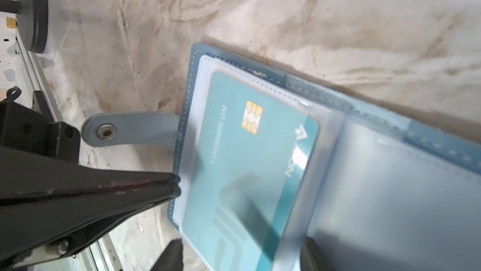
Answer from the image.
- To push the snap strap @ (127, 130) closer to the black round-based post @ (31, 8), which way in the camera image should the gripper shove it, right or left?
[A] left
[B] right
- [A]
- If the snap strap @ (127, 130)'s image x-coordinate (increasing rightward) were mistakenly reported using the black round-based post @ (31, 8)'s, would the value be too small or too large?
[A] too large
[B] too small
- [B]
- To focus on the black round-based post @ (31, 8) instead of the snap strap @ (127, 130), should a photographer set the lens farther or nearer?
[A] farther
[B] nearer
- [A]
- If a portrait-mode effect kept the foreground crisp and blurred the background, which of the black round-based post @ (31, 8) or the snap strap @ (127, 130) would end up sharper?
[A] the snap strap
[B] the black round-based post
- [A]
